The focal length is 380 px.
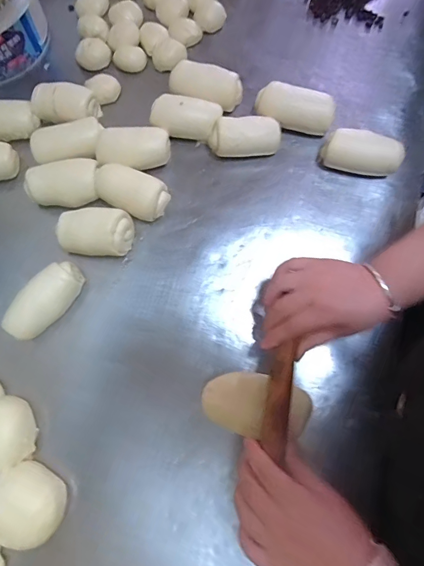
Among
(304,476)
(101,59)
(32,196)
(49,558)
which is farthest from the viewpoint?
(101,59)

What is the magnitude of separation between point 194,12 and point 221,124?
9.59 inches

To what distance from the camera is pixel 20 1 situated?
0.488 meters

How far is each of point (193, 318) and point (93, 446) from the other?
0.184m

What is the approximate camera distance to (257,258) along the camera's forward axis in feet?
1.606

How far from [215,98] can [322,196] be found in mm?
212

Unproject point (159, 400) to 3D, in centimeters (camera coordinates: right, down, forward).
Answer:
(-6.2, 13.7, 45.0)

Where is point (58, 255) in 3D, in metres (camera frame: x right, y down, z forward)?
(-0.208, -0.038, 0.504)

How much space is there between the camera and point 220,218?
0.494m

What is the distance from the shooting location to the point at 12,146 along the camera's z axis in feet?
1.714

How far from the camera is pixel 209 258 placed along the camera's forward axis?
48.6 cm

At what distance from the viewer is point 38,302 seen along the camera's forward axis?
0.437 m

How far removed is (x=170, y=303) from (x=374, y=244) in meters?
0.268

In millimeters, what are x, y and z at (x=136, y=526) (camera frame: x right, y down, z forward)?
(-81, 260, 418)

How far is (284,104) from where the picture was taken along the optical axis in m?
0.506

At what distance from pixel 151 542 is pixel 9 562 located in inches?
5.77

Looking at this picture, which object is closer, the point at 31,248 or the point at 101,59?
the point at 31,248

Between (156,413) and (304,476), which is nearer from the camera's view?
(304,476)

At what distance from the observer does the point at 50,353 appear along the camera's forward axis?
46.9 centimetres

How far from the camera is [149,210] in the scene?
1.567ft

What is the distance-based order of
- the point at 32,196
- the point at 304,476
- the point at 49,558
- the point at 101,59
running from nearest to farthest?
the point at 304,476, the point at 49,558, the point at 32,196, the point at 101,59

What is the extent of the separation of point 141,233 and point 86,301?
11.3 cm

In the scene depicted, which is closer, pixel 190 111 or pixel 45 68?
pixel 190 111
